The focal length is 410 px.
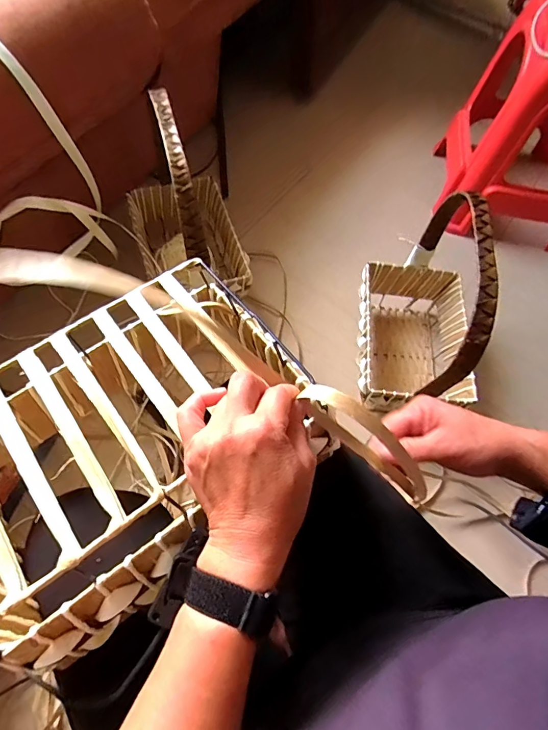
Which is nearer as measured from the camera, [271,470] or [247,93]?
[271,470]

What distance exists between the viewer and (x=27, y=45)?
2.224 feet

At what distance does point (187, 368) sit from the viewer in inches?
13.55

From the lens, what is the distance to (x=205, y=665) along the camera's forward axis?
0.761ft

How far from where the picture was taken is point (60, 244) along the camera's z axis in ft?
2.652

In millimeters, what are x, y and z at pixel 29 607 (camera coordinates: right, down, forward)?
(-224, 222, 375)

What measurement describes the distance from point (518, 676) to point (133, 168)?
1.327m

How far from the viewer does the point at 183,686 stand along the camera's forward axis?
0.747 feet

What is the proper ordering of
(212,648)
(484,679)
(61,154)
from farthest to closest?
(61,154) → (212,648) → (484,679)

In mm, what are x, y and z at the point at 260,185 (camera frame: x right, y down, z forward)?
(-59, -820, 1866)

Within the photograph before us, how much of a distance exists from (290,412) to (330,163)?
1.668m

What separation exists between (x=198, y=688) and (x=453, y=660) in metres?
0.141

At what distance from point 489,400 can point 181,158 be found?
4.055 feet

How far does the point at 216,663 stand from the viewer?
0.232 meters

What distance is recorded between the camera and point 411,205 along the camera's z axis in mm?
1418

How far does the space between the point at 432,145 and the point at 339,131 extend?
40.6 cm

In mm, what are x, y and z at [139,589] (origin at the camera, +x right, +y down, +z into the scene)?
(-113, 188, 342)

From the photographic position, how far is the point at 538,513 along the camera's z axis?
33.8 centimetres

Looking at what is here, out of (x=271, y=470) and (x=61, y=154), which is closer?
(x=271, y=470)

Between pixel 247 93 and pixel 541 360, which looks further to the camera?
pixel 247 93

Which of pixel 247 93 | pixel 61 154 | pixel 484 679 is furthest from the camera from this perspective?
pixel 247 93

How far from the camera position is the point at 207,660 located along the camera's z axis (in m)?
0.233

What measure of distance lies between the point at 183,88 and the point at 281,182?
0.695 metres
